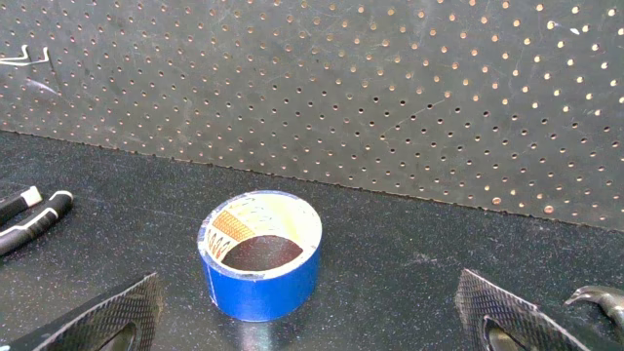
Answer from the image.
### To come at the tape roll from its side facing away from the gripper, should you approach it from its left or right, in the camera's view?
Left.

### To extend this photo's scene beyond the tape roll, continuing away from the gripper, should I add canvas on the left or right edge?
Left.

